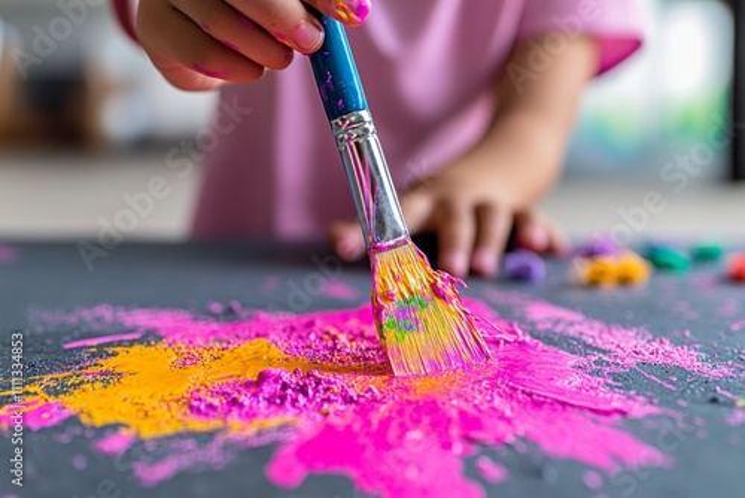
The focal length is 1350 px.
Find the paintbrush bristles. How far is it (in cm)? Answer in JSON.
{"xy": [420, 315], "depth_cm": 46.3}
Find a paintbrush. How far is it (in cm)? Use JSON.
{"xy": [394, 255], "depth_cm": 47.0}
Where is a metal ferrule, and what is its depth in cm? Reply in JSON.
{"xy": [370, 179], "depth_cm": 46.5}
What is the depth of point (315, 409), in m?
0.418
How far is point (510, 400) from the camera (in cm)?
42.4
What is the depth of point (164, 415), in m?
0.414
